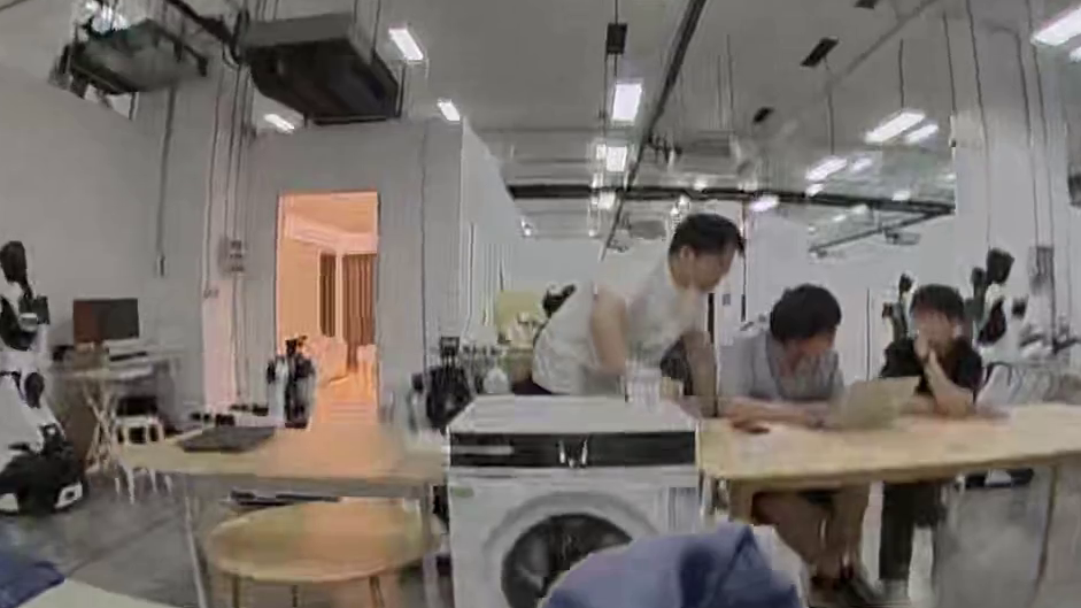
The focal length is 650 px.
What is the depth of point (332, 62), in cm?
490.6
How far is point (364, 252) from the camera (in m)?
6.409
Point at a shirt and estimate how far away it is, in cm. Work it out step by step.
Location: (751, 370)
Opposite edges: (720, 360), (840, 370)
Apparent span = √((840 − 720)² + (370 − 360)²) = 120 px
Actual span ≈ 45.5 cm
Depth = focal length × actual span / apparent span = 650 × 45.5 / 120 = 246.5 cm
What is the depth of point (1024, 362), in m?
3.765
